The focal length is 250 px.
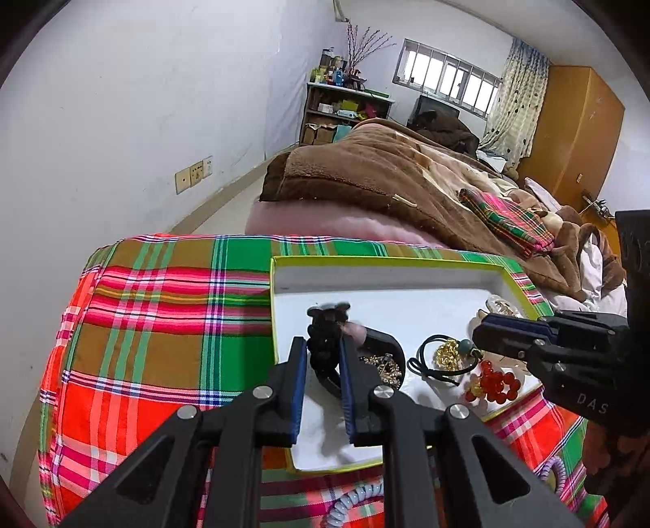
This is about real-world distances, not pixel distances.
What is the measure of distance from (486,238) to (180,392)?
0.63 metres

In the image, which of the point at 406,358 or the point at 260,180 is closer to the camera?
the point at 406,358

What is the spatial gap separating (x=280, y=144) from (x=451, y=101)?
1.74 metres

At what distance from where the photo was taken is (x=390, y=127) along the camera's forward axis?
134.1 cm

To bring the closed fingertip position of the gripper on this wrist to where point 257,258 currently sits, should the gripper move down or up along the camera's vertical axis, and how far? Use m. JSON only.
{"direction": "up", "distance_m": 0.055}

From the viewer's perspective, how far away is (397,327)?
0.20 metres

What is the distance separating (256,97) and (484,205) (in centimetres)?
123.7

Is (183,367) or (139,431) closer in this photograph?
(139,431)

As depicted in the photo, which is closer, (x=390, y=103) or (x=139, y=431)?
(x=139, y=431)

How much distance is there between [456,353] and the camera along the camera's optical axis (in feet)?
0.59

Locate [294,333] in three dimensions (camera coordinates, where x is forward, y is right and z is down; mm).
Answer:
(180, -19, 39)

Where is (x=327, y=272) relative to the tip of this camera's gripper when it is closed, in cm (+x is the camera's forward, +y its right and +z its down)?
(7.8, 0.6, -4.1)

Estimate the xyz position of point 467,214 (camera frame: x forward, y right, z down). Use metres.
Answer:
(0.545, 0.375, -0.168)

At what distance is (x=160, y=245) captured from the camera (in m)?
0.21

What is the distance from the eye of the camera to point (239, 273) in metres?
0.21

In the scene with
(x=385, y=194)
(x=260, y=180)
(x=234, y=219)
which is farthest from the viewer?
(x=260, y=180)

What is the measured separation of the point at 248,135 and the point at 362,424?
1461 mm

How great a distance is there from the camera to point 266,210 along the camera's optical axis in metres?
0.36

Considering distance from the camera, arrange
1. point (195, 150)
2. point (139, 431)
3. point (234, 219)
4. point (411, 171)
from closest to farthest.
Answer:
1. point (139, 431)
2. point (411, 171)
3. point (195, 150)
4. point (234, 219)

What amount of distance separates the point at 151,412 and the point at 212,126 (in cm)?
112.3

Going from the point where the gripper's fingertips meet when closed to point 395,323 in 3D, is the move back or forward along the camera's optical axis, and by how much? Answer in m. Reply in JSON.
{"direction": "forward", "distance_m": 0.073}

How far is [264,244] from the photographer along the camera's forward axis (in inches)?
9.47

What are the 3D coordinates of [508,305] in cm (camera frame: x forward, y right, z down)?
(19.7, 18.6, 2.6)

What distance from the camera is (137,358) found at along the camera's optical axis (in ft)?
0.44

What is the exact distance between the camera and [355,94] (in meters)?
1.67

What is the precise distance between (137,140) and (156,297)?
0.72 m

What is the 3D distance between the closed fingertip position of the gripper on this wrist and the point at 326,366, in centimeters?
1.4
